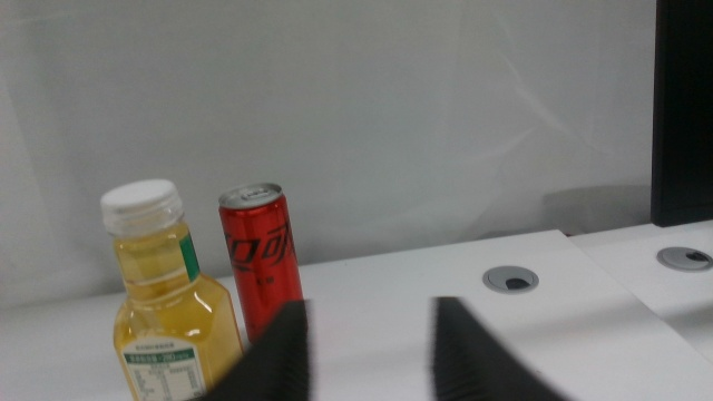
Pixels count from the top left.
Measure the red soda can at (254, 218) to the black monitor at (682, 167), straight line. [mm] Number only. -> 358
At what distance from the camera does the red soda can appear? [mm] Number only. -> 409
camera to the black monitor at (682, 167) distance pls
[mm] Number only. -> 423
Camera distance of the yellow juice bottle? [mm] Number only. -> 279
